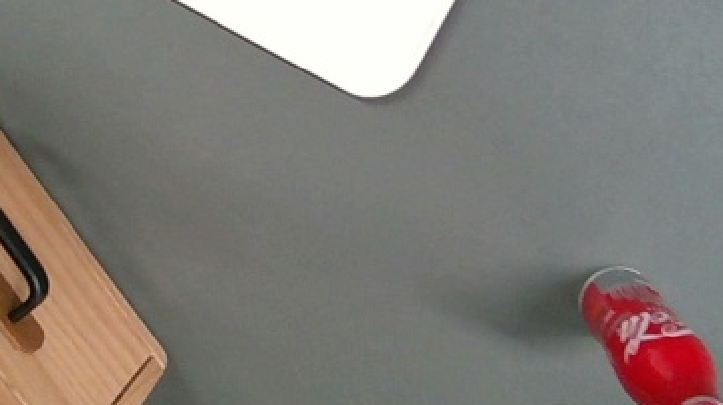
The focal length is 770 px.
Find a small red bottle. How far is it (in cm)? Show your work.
Pixel: (662, 364)
Edges: (632, 398), (699, 339)
Apparent size = sqrt((699 - 632)^2 + (398 - 339)^2) = 89 px
Physical size ≈ 5.1 cm
Depth = focal length * physical size / apparent size = 770 * 5.1 / 89 = 44.1 cm
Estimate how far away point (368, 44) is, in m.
0.530
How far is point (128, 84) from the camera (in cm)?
55.9
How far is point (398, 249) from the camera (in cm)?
56.2
